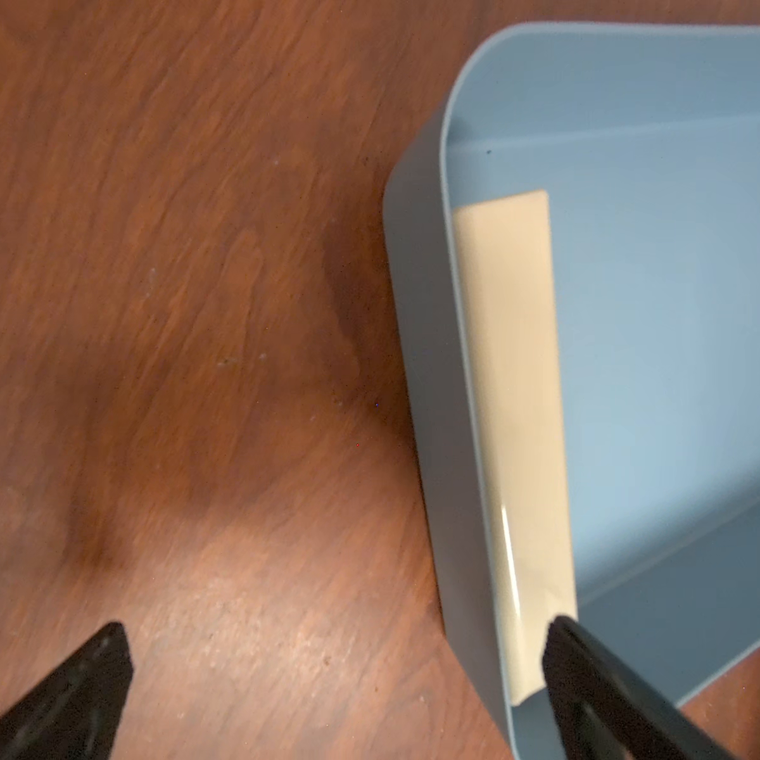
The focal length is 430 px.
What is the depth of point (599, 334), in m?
0.161
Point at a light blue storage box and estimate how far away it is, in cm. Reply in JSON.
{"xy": [741, 162], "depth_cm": 17.8}
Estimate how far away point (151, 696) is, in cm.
12.0
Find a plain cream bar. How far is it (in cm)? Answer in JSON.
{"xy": [501, 230], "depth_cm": 9.5}
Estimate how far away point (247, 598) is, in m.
0.126
